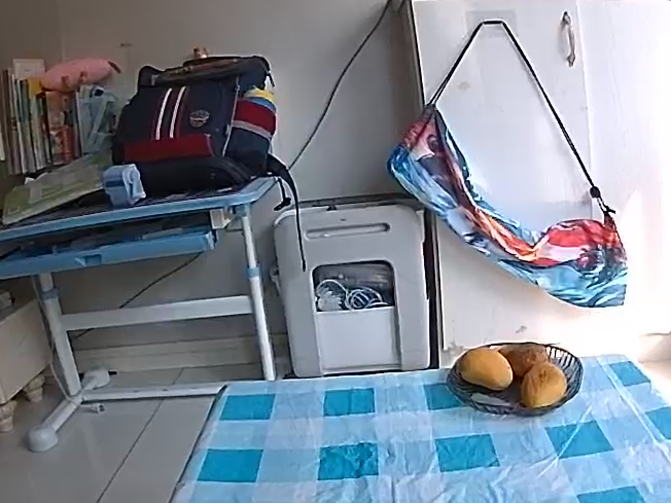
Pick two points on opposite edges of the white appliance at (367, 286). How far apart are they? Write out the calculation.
Real size ≈ 36.0 cm
Endpoints: (279, 292), (426, 282)
Size in the image = √((426 - 279)² + (292 - 282)²) = 147 px
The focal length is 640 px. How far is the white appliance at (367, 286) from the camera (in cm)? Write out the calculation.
Distance from the camera = focal length × real size / size in the image = 640 × 36.0 / 147 = 156.7 cm
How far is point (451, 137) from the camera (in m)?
1.354
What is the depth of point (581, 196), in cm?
135.6
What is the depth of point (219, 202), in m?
1.203
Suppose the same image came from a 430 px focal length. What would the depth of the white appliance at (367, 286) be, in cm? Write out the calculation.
Distance from the camera = focal length × real size / size in the image = 430 × 36.0 / 147 = 105.3 cm
